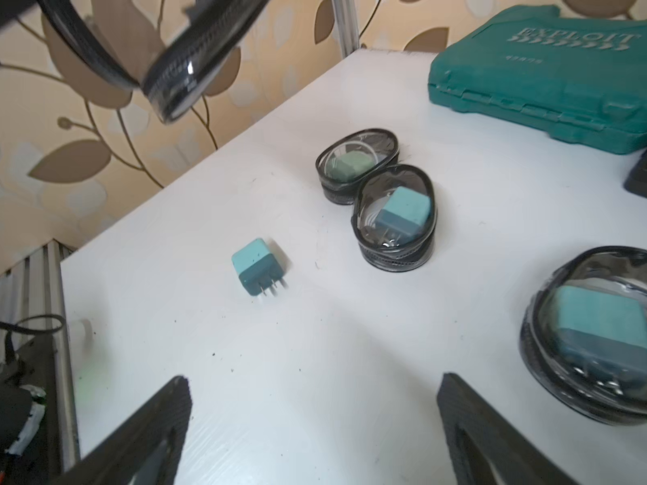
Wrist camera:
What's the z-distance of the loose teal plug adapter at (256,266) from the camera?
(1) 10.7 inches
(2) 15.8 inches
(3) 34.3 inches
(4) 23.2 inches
(1)
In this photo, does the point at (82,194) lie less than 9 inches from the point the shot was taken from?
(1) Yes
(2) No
(2)
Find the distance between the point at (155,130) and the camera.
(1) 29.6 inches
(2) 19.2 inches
(2)
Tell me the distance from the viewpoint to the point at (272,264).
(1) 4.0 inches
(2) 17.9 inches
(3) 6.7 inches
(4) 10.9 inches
(4)
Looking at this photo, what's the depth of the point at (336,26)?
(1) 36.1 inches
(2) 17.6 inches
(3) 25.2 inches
(3)
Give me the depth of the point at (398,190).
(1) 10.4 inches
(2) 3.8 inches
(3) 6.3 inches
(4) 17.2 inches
(1)
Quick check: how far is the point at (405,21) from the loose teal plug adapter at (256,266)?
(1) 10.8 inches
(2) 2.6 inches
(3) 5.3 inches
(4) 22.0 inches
(4)
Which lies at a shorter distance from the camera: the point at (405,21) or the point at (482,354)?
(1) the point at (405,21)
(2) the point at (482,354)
(2)
